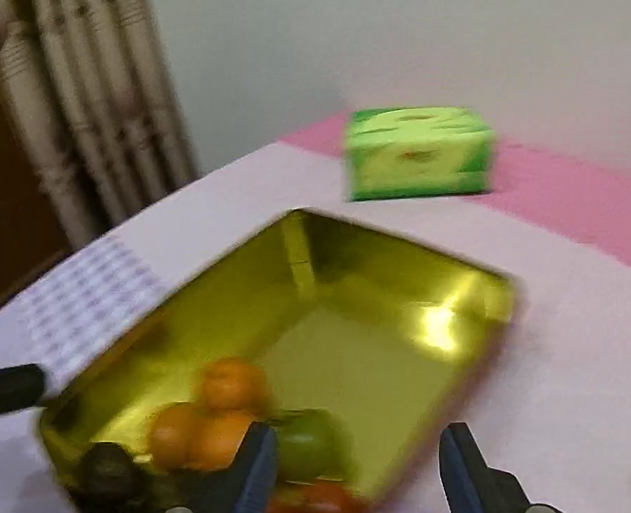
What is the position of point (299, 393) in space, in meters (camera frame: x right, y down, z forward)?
(-0.010, 0.078, 0.240)

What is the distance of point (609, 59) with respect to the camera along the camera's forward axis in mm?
326

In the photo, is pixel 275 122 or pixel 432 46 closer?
pixel 432 46

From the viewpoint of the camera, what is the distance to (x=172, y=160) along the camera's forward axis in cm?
115.0

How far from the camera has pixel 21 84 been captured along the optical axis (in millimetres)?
828

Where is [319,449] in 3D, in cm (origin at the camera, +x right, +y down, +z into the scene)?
(0.1, 8.5, 18.0)

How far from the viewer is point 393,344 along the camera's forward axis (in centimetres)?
25.7

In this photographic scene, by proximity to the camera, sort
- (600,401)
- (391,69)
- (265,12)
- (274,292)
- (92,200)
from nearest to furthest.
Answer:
(600,401), (274,292), (391,69), (265,12), (92,200)

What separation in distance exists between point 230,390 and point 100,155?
100.7cm

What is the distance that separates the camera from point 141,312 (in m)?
0.331

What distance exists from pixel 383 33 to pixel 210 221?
339 millimetres

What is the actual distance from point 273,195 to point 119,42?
2.772 feet

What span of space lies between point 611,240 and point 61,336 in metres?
0.474

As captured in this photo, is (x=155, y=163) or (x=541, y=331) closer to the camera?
(x=541, y=331)

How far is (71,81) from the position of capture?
0.892m

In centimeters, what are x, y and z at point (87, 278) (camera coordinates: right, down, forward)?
(-22.8, 1.5, 39.3)

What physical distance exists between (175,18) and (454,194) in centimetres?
85.6

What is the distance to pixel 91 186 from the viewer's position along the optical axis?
105.1 cm

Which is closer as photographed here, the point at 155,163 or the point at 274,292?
the point at 274,292

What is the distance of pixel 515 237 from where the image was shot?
0.326m

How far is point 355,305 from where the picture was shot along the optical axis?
0.952ft

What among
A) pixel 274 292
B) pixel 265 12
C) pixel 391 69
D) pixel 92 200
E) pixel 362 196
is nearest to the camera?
pixel 274 292

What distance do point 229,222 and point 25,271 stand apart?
99.4cm
